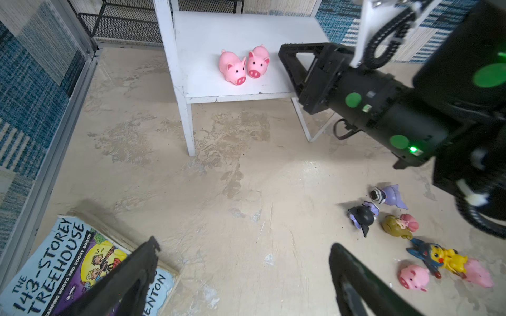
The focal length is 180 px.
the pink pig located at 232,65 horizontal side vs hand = left
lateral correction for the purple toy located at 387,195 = right
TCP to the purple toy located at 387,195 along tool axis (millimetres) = 229
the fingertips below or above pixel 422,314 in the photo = above
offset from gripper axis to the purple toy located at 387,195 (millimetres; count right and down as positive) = [308, 155]
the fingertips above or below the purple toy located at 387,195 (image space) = below
